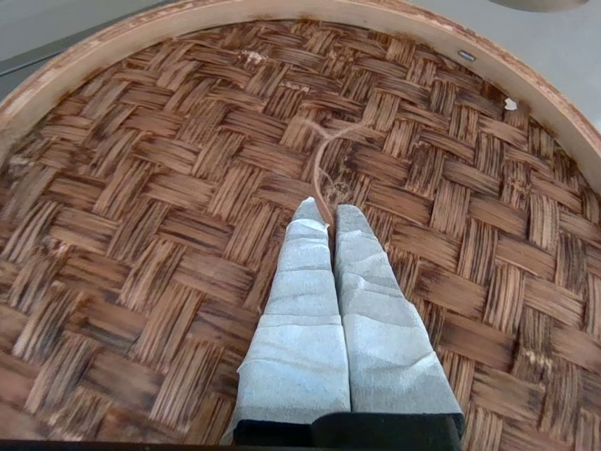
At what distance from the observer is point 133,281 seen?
0.455 feet

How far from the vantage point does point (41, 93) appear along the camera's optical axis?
0.164 metres

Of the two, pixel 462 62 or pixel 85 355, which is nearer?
pixel 85 355

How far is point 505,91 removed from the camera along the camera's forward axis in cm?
19.1

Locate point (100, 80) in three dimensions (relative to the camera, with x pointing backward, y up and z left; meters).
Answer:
(-0.175, 0.063, 0.087)

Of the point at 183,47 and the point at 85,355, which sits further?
the point at 183,47

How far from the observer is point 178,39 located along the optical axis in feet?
0.614

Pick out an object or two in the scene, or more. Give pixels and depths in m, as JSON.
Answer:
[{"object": "lid", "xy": [142, 251], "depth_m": 0.143}]

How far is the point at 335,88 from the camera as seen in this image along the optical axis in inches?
7.20

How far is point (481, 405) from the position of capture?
0.132 m

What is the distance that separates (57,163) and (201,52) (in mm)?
79

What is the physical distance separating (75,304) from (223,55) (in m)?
0.123

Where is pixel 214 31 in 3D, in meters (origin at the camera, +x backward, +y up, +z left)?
(-0.191, 0.091, 0.041)

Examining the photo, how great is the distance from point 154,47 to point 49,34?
0.374 meters

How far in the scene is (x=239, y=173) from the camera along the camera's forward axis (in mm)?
160

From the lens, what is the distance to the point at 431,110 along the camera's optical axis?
0.182 meters

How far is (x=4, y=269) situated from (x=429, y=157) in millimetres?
166
